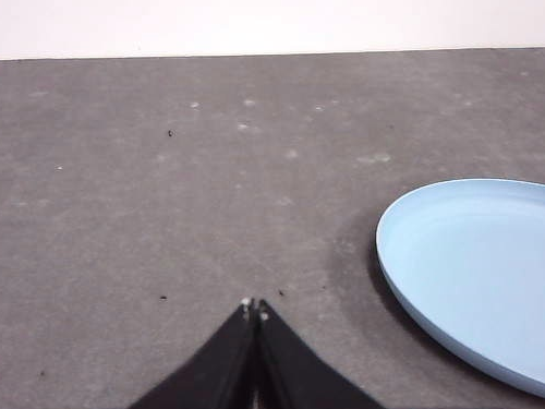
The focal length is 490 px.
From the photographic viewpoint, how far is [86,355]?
26.1cm

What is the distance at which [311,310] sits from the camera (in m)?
0.30

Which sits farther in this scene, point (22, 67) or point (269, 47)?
point (269, 47)

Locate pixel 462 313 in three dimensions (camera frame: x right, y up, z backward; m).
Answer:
(0.111, -0.064, -0.293)

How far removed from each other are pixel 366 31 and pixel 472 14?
0.546ft

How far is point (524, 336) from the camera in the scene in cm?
28.0

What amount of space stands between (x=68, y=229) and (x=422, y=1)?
2.095 feet

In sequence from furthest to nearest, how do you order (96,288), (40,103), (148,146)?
(40,103) > (148,146) > (96,288)

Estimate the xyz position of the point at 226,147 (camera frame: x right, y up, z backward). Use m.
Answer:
(-0.046, 0.056, -0.485)

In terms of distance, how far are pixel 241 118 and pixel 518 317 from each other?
351mm

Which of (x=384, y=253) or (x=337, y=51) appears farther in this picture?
(x=337, y=51)

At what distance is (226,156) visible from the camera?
46.9 cm

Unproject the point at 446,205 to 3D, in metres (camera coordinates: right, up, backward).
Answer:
(0.129, -0.001, -0.375)

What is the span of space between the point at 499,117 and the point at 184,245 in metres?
0.41

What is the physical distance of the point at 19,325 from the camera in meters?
0.28

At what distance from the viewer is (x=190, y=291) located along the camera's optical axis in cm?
30.6

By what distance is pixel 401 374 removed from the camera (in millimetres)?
260

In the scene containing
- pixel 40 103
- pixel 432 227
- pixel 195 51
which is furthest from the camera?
pixel 195 51

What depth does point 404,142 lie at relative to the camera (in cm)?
50.9

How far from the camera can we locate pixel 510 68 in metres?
0.73

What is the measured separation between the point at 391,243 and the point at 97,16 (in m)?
0.57

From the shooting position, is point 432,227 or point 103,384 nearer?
point 103,384

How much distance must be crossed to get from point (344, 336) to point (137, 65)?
54.8 centimetres
